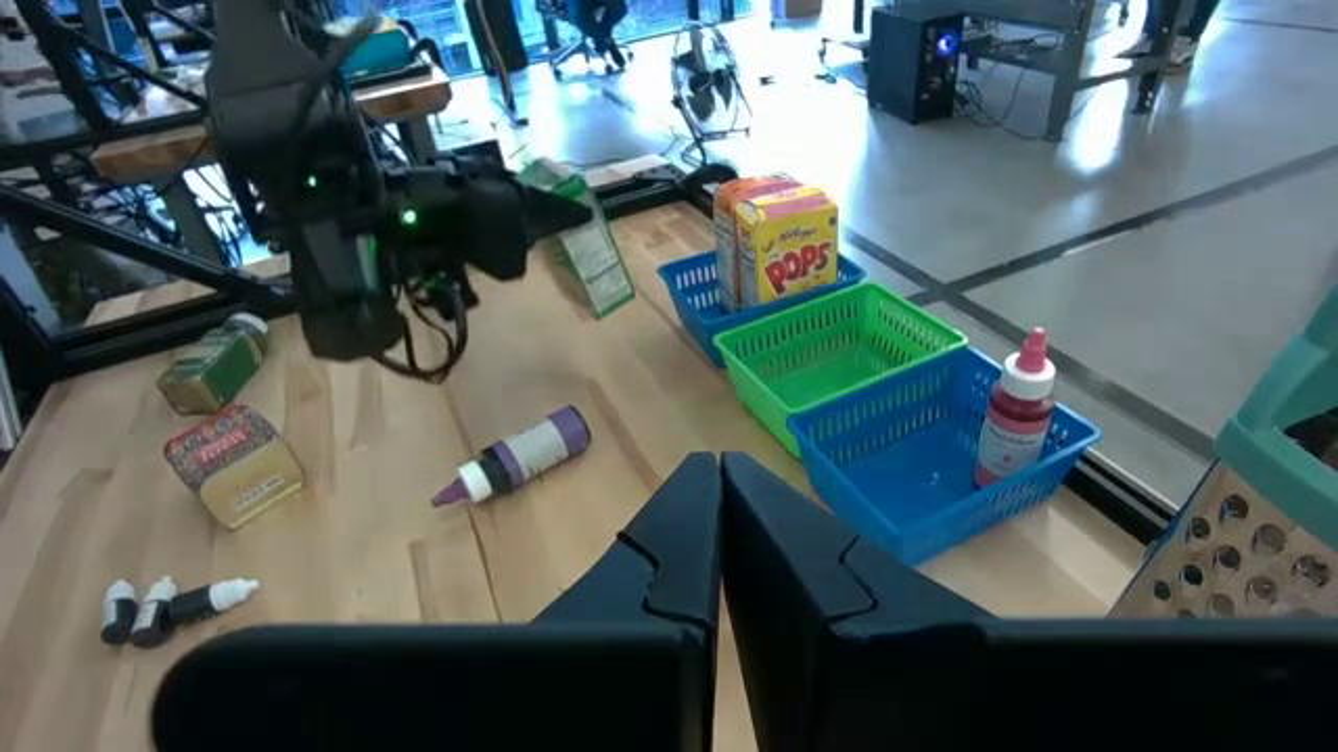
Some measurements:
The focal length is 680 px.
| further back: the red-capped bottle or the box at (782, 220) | The box |
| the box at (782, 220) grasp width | 7.9 centimetres |
